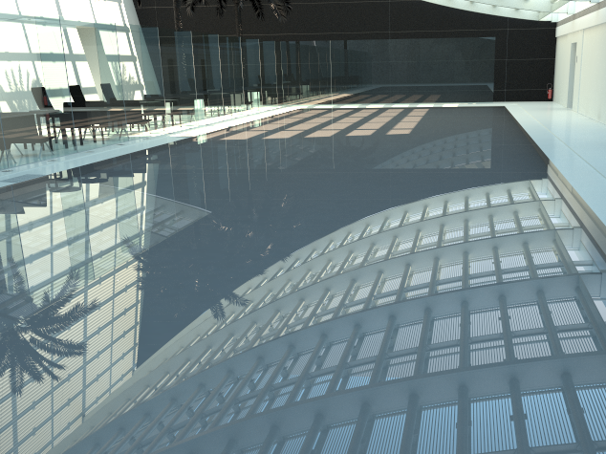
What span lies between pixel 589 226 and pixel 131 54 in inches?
598

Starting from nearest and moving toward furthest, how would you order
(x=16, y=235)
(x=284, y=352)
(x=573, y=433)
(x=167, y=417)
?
(x=573, y=433) < (x=167, y=417) < (x=284, y=352) < (x=16, y=235)

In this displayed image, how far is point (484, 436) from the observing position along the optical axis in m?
3.82

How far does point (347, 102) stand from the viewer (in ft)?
126

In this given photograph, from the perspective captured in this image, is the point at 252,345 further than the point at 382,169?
No

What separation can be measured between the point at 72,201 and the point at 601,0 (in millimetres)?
18286

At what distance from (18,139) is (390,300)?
11716mm

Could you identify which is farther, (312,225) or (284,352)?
(312,225)

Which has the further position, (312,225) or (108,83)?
(108,83)

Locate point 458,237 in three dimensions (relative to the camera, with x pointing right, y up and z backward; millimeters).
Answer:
(1594, -104, -8603)

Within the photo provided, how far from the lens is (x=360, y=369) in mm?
4813

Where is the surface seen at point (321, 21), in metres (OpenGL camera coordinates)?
(0.90, 8.90, -39.31)

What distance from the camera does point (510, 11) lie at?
37.2m

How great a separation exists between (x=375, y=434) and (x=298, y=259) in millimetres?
3998

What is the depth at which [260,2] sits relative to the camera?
130ft

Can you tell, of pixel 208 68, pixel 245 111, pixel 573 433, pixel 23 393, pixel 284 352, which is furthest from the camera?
pixel 245 111

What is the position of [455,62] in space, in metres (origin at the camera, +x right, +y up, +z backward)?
(6.57, 6.91, -37.24)

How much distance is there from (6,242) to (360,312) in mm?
4693

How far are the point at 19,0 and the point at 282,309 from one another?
27222 mm

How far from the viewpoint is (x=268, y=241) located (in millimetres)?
8710

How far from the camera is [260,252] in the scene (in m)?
8.17

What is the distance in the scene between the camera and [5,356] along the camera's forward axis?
5303 millimetres

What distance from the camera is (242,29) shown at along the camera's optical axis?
40.0 meters
